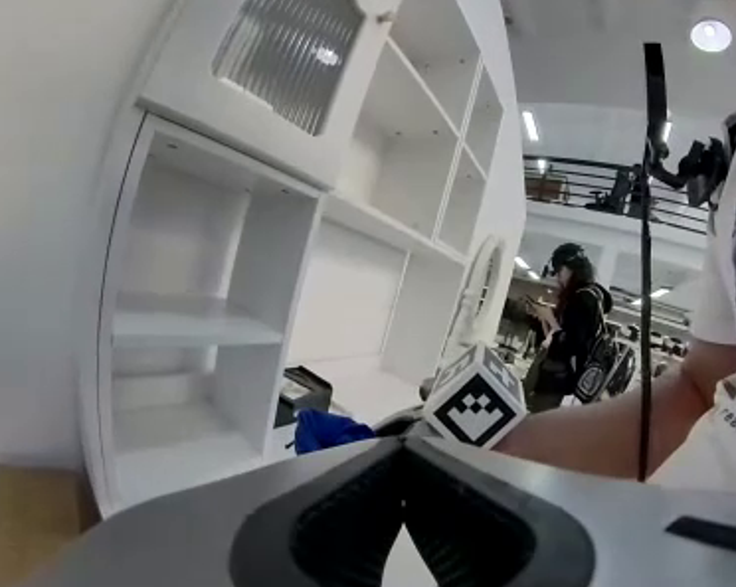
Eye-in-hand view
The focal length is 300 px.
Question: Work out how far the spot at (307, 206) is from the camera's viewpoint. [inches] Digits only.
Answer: 19.1

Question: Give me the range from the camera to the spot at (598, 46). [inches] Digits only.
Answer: 107.7

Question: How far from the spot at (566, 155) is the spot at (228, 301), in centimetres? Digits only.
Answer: 551.8

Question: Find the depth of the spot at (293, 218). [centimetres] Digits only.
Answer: 50.5

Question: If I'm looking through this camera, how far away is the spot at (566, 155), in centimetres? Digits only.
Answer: 407.9

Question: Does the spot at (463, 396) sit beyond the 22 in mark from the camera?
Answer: no

